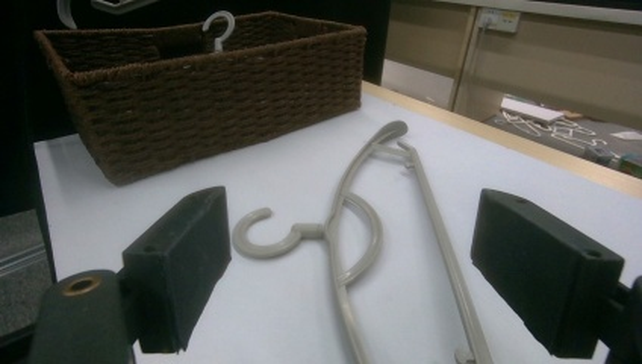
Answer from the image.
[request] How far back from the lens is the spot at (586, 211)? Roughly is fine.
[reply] 33cm
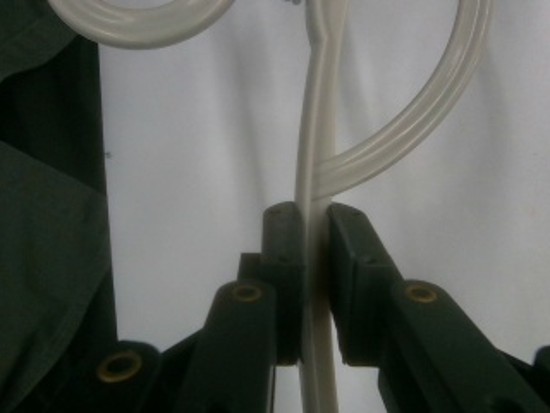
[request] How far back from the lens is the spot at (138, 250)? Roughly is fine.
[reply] 17cm
